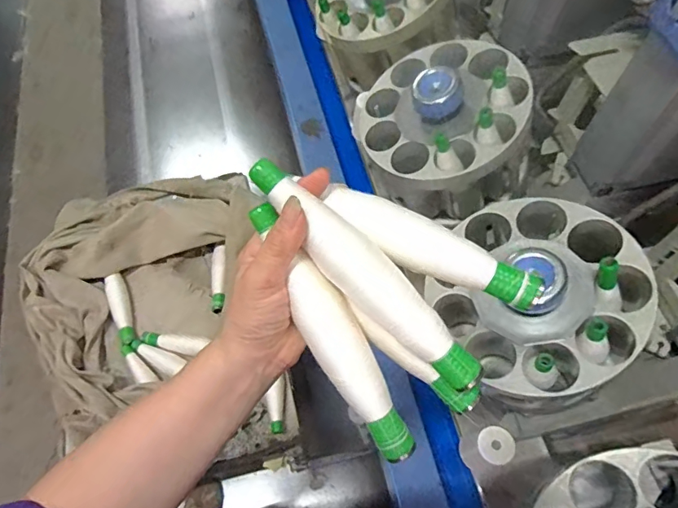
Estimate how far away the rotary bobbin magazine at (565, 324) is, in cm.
59.8
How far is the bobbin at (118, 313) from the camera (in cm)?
90.9
